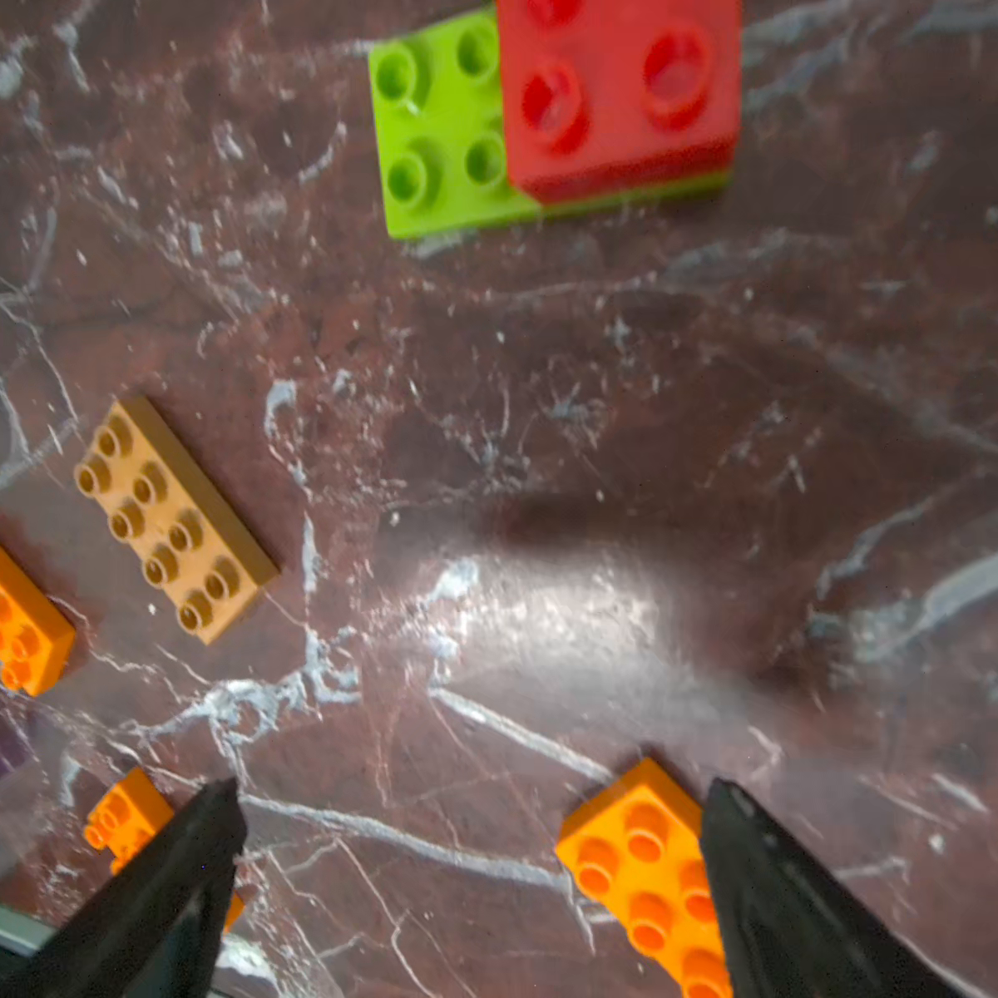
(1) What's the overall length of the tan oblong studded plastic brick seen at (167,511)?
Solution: 6 cm
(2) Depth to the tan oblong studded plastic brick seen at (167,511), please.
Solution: 16 cm
